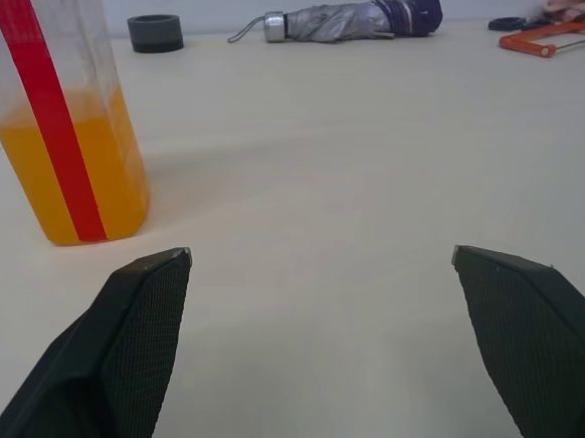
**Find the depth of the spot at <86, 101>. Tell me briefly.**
The camera is separated from the spot at <86, 101> by 15.2 centimetres.

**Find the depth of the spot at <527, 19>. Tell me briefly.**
The camera is separated from the spot at <527, 19> by 66.9 centimetres.

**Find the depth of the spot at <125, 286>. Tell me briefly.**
The camera is separated from the spot at <125, 286> by 7.3 centimetres.

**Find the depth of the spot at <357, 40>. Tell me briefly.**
The camera is separated from the spot at <357, 40> by 53.9 centimetres.

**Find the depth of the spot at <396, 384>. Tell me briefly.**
The camera is separated from the spot at <396, 384> by 11.9 centimetres.

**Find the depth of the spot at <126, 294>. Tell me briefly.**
The camera is separated from the spot at <126, 294> by 7.1 centimetres.

